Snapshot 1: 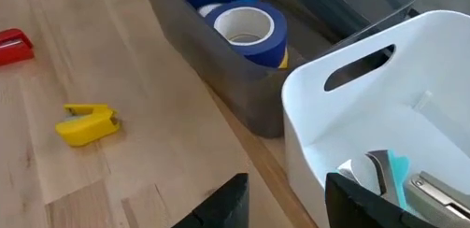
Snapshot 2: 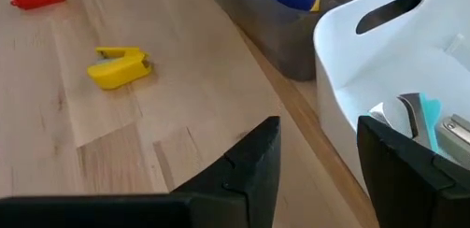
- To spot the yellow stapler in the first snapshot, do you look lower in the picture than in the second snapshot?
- Yes
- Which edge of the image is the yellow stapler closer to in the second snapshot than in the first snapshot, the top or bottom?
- Top
